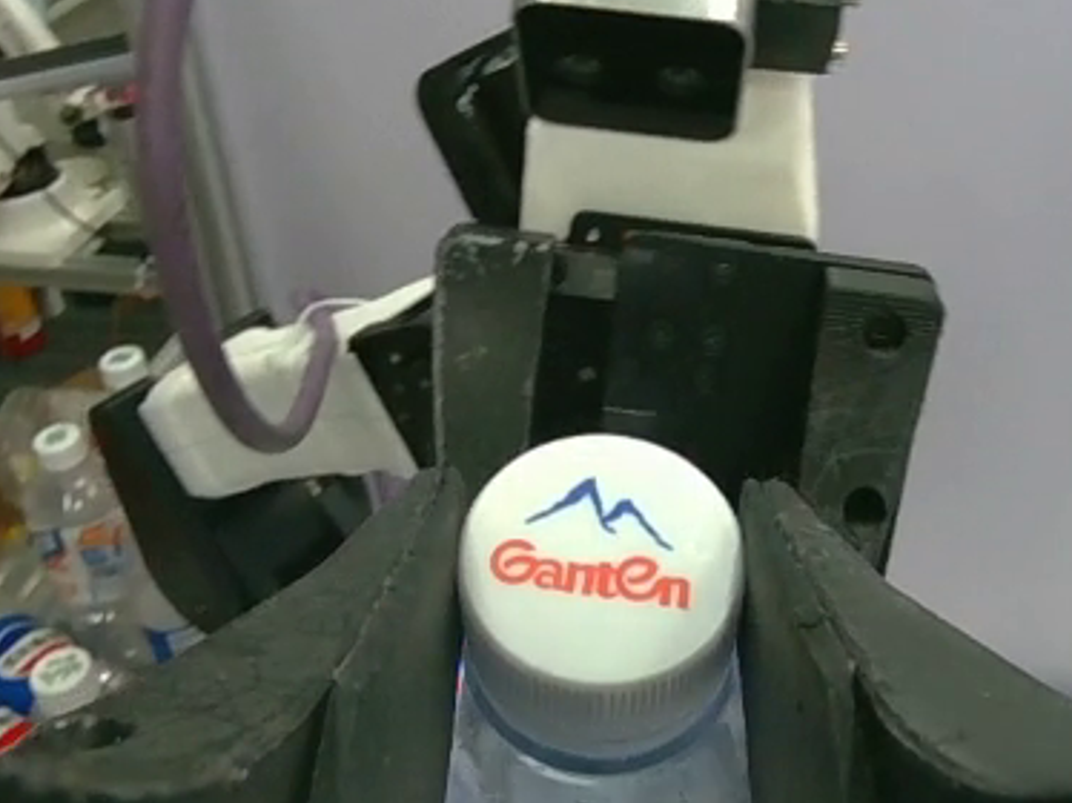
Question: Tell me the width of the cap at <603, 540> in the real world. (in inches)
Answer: About 1.1 inches.

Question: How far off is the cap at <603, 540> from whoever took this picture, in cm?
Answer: About 13.2 centimetres.

